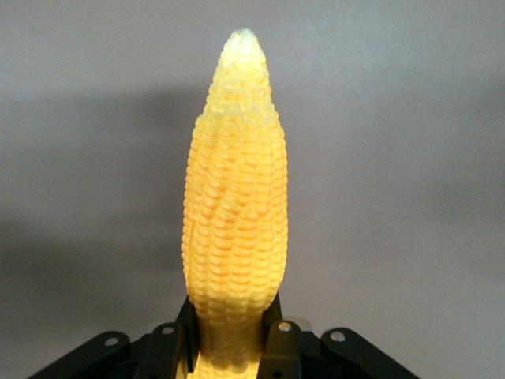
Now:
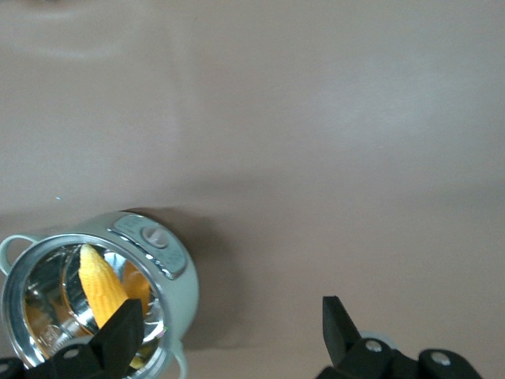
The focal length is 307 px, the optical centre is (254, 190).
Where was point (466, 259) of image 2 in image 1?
[324, 287]
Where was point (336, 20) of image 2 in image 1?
out of view
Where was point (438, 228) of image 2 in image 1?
[291, 245]
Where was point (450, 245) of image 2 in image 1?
[304, 267]
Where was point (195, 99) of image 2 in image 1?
out of view
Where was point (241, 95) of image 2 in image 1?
out of view
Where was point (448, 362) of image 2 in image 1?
on the gripper
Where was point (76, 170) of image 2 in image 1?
out of view
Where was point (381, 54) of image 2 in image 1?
out of view
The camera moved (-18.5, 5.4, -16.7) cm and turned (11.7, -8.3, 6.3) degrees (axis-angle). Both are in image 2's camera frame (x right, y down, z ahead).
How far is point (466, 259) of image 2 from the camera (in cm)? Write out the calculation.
Same point in image 1: (324, 287)
Lens distortion: small
Without the rotation = (324, 287) rotated by (-11.7, 8.3, -6.3) degrees = (398, 356)
Disparity in y = 356 - 259 = 97 px
Pixels from centre = 356 - 190 = 166 px
Depth = (focal length * move down - pixels from centre * move ahead) / disparity = (307 * 5.4 - 166 * (-16.7)) / 97 = (1657.8 - (-2772.2)) / 97 = 4430 / 97 = 45.7 cm
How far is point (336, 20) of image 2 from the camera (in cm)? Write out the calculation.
Same point in image 1: out of view, so can't triangulate
Depth by eye ~ 43.0 cm
